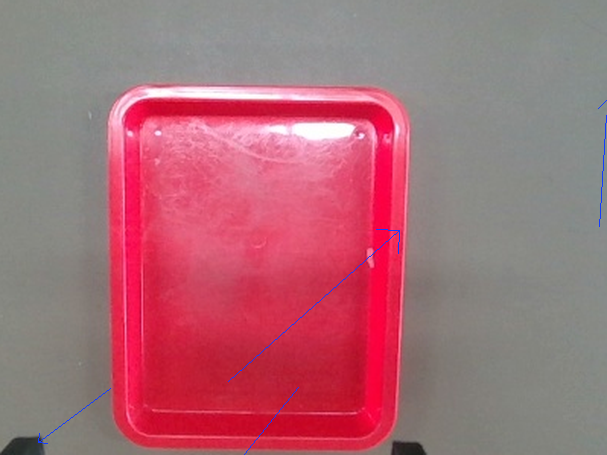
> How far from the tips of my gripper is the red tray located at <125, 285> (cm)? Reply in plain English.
Measured at the fingertips, my distance to the red tray located at <125, 285> is 38.9 cm.
